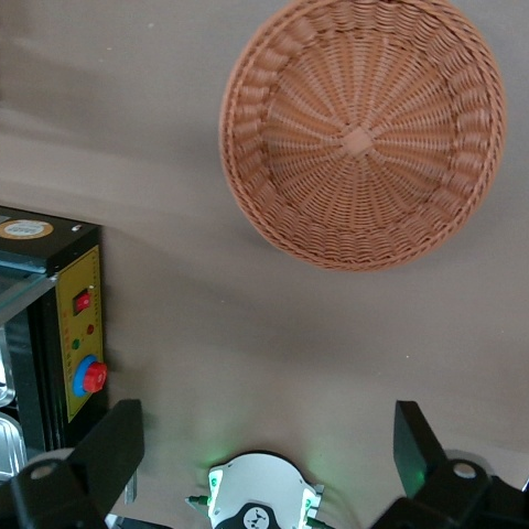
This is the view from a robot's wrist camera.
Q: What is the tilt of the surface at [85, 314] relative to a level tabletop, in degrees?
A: 90
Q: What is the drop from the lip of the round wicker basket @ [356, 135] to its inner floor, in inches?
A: 1.8
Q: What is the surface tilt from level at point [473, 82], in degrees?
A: 58
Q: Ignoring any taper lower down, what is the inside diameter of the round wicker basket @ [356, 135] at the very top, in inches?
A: 10.9
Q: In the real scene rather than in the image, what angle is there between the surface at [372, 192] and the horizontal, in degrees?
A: 1
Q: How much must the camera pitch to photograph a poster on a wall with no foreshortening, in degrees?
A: 64
